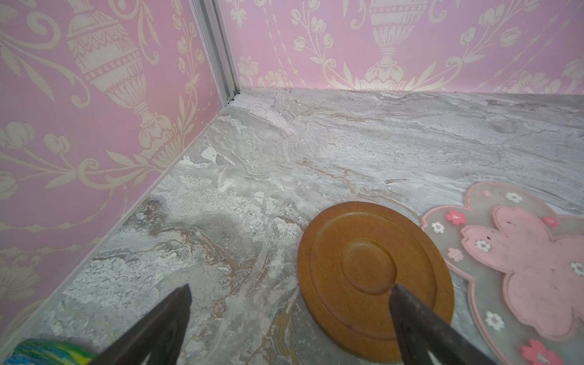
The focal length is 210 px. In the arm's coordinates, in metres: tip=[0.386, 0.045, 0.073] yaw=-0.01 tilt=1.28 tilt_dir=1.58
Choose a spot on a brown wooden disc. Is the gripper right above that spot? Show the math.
Brown wooden disc: pixel (363, 250)
Where the gripper would land: (296, 331)
Error right in the picture ≈ 0.057 m
Error up in the picture ≈ 0.049 m
Picture right, in the arm's axes = (cos(yaw), sin(yaw)) = (cos(-0.01), sin(-0.01)) = (1.000, -0.010)
Picture up, in the arm's axes = (-sin(yaw), cos(yaw)) = (0.010, 1.000)
Move = error right × picture right + error up × picture up = 0.057 × (1.000, -0.010) + 0.049 × (0.010, 1.000) = (0.057, 0.048) m
Target = tip + move = (0.386, 0.045) + (0.057, 0.048) = (0.443, 0.093) m
Distance to move = √(0.057² + 0.048²) = 0.075 m
Lined up (within 0.02 m)? 0.075 ≥ 0.02, so no
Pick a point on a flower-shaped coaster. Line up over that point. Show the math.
Flower-shaped coaster: pixel (514, 247)
Where the gripper would land: (296, 331)
Error right in the picture ≈ 0.176 m
Error up in the picture ≈ 0.048 m
Picture right, in the arm's axes = (cos(yaw), sin(yaw)) = (cos(-0.01), sin(-0.01)) = (1.000, -0.010)
Picture up, in the arm's axes = (-sin(yaw), cos(yaw)) = (0.010, 1.000)
Move = error right × picture right + error up × picture up = 0.176 × (1.000, -0.010) + 0.048 × (0.010, 1.000) = (0.176, 0.046) m
Target = tip + move = (0.386, 0.045) + (0.176, 0.046) = (0.562, 0.091) m
Distance to move = √(0.176² + 0.046²) = 0.182 m
Already lined up (within 0.02 m)? 0.182 ≥ 0.02, so no
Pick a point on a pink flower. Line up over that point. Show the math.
Pink flower: pixel (457, 217)
Where the gripper would land: (296, 331)
Error right in the picture ≈ 0.147 m
Error up in the picture ≈ 0.076 m
Picture right, in the arm's axes = (cos(yaw), sin(yaw)) = (cos(-0.01), sin(-0.01)) = (1.000, -0.010)
Picture up, in the arm's axes = (-sin(yaw), cos(yaw)) = (0.010, 1.000)
Move = error right × picture right + error up × picture up = 0.147 × (1.000, -0.010) + 0.076 × (0.010, 1.000) = (0.148, 0.075) m
Target = tip + move = (0.386, 0.045) + (0.148, 0.075) = (0.534, 0.120) m
Distance to move = √(0.148² + 0.075²) = 0.166 m
Already lined up (within 0.02 m)? 0.166 ≥ 0.02, so no
